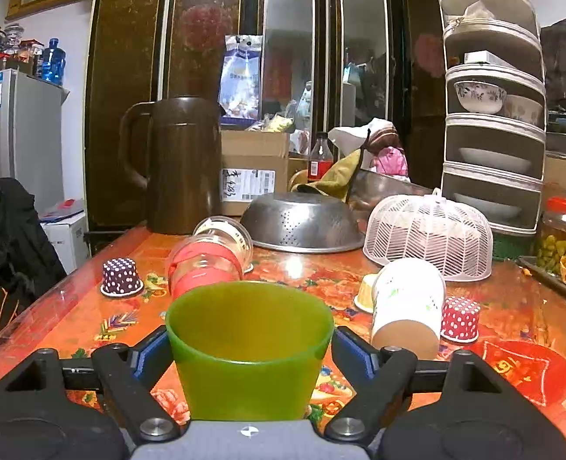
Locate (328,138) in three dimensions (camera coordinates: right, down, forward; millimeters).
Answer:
(113, -224, 772)

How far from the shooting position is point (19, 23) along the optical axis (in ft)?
3.887

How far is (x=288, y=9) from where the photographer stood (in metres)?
1.084

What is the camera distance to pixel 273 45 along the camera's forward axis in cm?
110.6

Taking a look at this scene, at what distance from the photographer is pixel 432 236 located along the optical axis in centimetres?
40.9

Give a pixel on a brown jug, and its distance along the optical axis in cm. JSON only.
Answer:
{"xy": [180, 165], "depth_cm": 56.0}

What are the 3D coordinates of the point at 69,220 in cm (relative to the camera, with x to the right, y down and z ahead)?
(-82.1, -5.2, 106.6)

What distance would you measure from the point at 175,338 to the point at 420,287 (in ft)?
0.636

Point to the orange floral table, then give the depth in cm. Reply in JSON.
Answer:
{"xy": [521, 333], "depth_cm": 27.7}

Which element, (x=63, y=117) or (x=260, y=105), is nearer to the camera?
(x=260, y=105)

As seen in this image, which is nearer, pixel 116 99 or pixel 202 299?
pixel 202 299

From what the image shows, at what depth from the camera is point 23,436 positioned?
0.036 meters

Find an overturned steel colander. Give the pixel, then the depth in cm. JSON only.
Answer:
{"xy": [302, 223], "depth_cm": 53.2}

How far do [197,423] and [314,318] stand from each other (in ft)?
0.293

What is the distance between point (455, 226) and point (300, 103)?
0.922m

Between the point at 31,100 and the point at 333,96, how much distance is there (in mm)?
1318

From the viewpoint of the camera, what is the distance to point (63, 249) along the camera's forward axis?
1011 millimetres

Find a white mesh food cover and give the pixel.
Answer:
(429, 235)

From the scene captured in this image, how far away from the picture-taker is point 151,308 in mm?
303

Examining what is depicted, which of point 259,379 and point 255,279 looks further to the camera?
point 255,279

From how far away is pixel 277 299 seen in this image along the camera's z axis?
152mm

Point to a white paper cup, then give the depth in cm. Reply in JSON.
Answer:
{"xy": [407, 307], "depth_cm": 21.7}

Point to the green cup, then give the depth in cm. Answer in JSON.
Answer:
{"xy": [250, 351], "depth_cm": 15.5}
